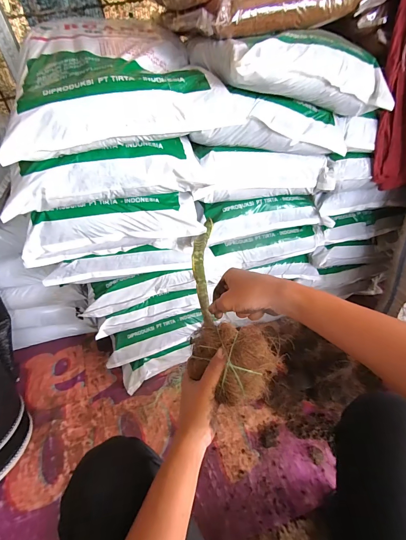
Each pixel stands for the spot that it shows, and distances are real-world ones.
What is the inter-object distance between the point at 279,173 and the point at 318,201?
17.1 cm

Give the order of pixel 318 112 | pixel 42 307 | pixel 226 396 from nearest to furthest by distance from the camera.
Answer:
pixel 226 396, pixel 318 112, pixel 42 307

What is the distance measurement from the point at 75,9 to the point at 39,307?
0.745 m

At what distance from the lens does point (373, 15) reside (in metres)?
0.555

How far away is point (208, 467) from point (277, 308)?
1.870ft

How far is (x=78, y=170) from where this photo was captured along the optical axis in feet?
1.567

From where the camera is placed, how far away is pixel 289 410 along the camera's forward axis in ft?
2.439

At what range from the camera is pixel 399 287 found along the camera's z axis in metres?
0.715

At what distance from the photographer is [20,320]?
2.762ft

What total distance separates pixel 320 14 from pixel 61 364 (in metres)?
1.036

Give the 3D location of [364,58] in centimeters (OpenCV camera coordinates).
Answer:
(29.7, -38.9, 53.9)

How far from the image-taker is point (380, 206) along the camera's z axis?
76.6 centimetres

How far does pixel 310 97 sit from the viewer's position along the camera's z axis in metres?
0.517

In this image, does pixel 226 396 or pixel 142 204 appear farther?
pixel 142 204

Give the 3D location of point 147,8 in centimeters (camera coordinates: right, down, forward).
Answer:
(-13.4, -63.2, 70.9)

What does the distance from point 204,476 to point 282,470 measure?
0.180 meters

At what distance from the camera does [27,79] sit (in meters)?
0.473

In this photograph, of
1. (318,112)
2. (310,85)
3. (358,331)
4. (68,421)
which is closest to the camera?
(358,331)

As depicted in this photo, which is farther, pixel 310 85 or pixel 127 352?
pixel 127 352

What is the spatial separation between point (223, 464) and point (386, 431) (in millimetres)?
445

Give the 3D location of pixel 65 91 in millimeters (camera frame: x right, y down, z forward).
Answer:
(-195, -254, 416)

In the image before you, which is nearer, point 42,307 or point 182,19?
point 182,19

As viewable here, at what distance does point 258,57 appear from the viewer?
1.426 ft
